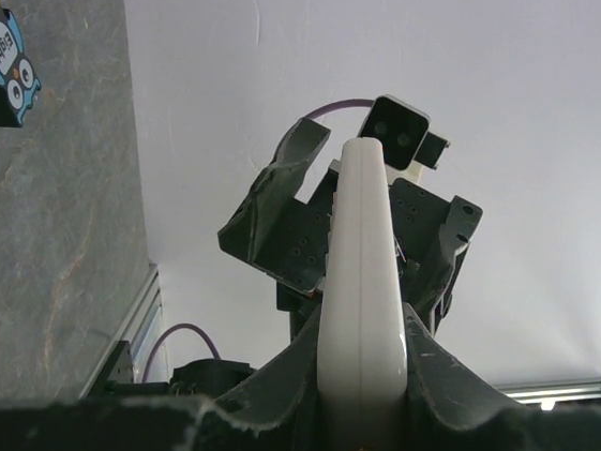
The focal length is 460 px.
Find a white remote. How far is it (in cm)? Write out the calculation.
Location: (363, 284)
Edges: (319, 323), (403, 323)
Size in the image = 403 - 319 = 84 px
Real size ≈ 1.6 cm
Distance = focal length · real size / size in the image = 460 · 1.6 / 84 = 8.8 cm
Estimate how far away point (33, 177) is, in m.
0.35
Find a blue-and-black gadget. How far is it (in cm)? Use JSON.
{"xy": [0, 54], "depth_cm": 27.2}
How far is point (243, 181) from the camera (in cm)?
71.8
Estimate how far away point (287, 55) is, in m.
0.67
